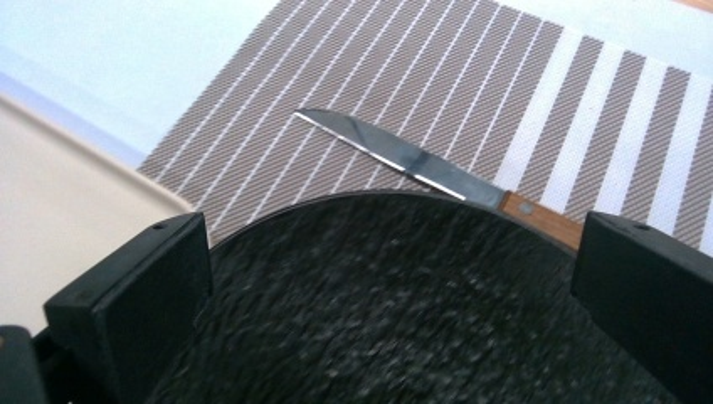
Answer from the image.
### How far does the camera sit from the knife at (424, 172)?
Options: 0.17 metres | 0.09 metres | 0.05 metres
0.17 metres

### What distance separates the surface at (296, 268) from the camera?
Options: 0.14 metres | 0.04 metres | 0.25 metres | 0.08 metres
0.14 metres

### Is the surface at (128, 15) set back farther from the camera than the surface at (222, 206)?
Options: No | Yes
Yes

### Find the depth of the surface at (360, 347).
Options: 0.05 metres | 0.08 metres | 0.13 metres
0.13 metres

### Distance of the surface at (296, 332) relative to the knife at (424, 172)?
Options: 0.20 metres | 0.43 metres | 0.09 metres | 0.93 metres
0.09 metres

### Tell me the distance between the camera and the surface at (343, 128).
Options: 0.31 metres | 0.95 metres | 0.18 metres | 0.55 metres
0.18 metres

